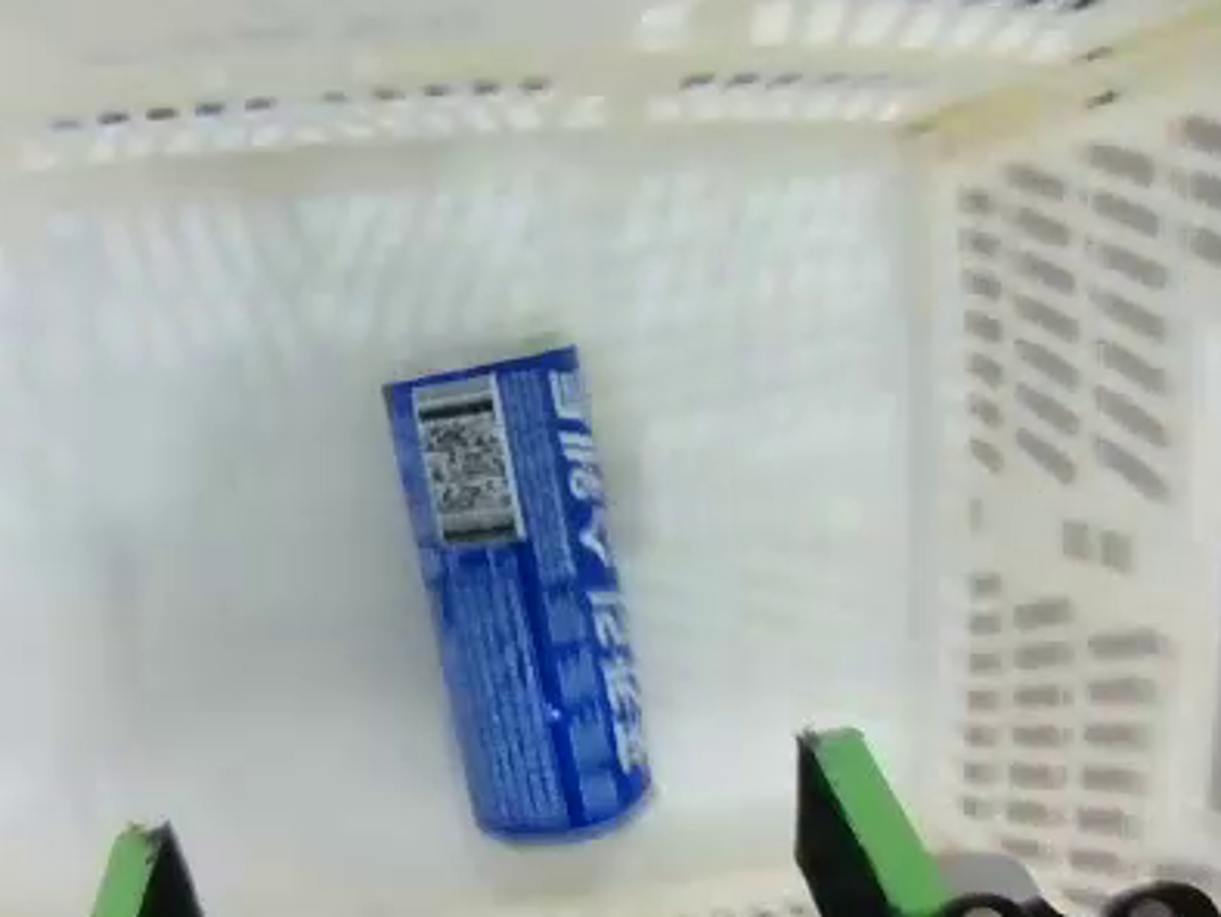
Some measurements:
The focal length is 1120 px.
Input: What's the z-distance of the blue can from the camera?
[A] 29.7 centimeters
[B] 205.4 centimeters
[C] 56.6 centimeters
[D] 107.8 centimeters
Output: A
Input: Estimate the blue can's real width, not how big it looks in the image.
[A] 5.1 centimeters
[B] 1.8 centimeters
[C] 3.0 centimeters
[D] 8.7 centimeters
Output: A
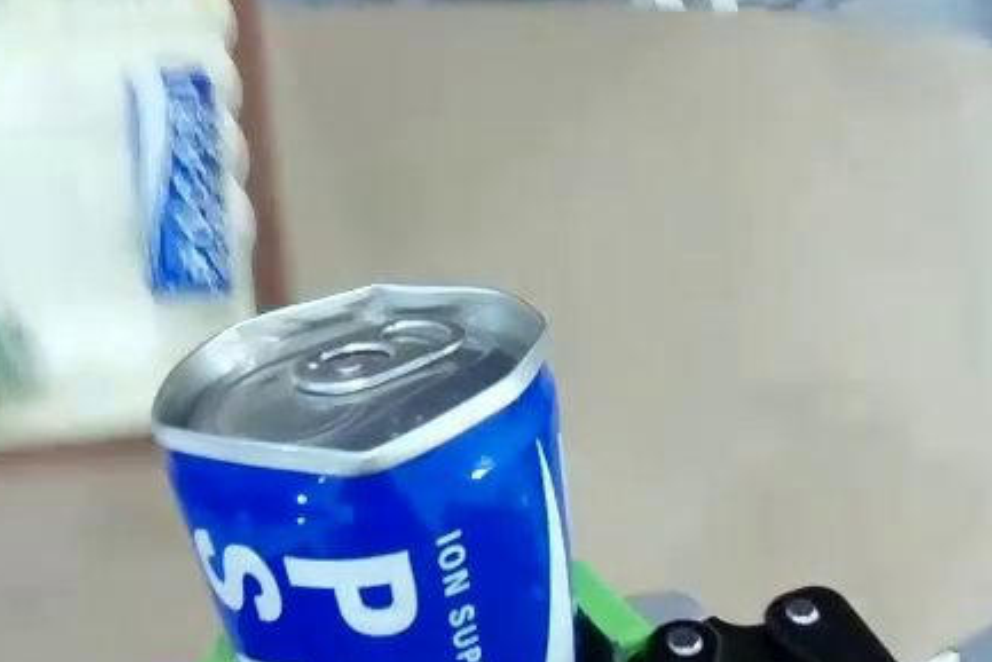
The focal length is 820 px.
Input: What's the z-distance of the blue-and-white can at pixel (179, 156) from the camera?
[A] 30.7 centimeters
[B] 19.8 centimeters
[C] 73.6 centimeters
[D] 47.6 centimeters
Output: D
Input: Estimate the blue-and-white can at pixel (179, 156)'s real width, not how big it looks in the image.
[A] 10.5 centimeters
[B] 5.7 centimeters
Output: B
